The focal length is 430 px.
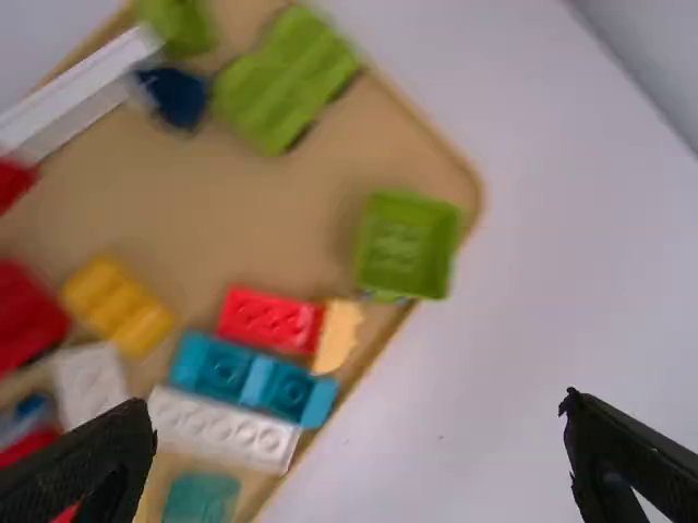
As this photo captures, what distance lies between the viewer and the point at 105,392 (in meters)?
0.250

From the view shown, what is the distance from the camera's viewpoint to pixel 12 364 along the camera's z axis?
0.227m

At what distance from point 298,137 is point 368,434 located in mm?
215

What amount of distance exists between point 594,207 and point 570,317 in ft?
0.328

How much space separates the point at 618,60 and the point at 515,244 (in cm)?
20.9

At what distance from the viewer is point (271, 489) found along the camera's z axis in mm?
286

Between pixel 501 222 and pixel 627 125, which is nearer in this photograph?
pixel 501 222

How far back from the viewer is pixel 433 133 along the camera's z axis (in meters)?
0.322

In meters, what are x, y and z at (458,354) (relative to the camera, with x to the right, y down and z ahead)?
(0.078, 0.069, 0.331)

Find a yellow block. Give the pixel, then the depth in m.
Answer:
(119, 306), 0.249 m

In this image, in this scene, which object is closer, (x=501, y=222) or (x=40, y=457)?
(x=40, y=457)

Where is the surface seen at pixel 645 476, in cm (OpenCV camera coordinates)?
(4.7, 3.5, 7.0)

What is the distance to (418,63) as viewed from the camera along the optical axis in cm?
32.9

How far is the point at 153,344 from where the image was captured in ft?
0.861

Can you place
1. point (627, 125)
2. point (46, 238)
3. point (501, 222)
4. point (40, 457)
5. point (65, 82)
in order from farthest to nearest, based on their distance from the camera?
1. point (627, 125)
2. point (501, 222)
3. point (46, 238)
4. point (65, 82)
5. point (40, 457)

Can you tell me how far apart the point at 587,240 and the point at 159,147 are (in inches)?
13.61

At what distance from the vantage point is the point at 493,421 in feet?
1.110

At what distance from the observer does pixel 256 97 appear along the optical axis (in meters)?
0.265
